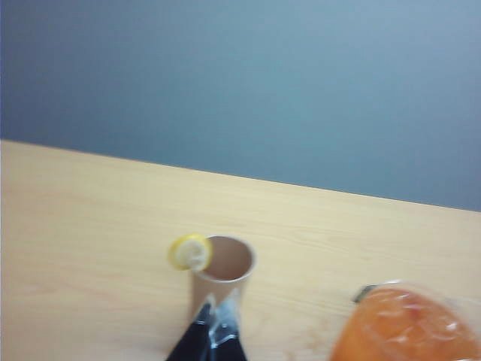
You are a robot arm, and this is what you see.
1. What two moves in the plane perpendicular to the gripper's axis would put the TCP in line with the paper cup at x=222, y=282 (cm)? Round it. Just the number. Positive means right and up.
-2, -17
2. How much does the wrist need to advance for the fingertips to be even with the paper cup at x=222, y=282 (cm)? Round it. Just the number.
18
